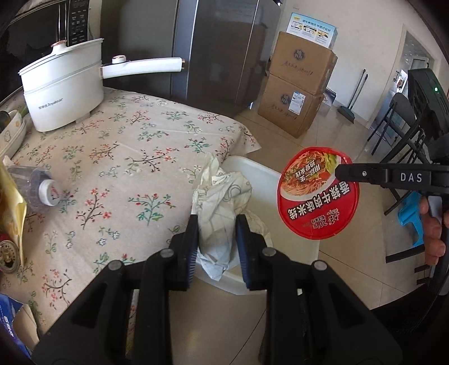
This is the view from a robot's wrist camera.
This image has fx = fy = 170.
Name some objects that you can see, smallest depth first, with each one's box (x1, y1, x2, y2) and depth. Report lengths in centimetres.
- white plastic bin: [195, 156, 320, 295], 35.0 cm
- brown cardboard box: [270, 32, 337, 95], 69.9 cm
- brown cardboard box: [258, 74, 324, 138], 90.4 cm

